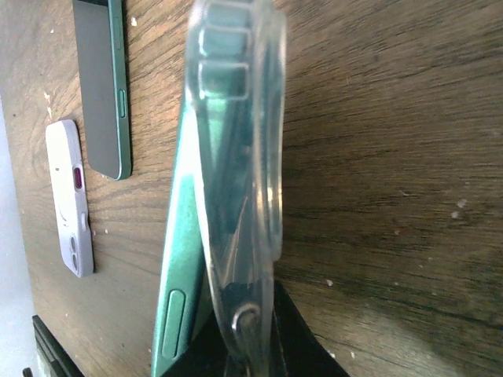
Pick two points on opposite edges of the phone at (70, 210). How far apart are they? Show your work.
Actual size ≈ 14.7 cm
Opposite edges: (60, 121), (79, 276)
Apparent size = √((79 - 60)² + (276 - 121)²) = 156 px
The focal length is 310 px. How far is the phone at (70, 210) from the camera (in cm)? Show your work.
Distance from the camera = focal length · actual size / apparent size = 310 · 14.7 / 156 = 29.2 cm
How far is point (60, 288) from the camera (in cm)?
42.3
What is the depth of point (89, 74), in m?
0.218
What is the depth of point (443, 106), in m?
0.076
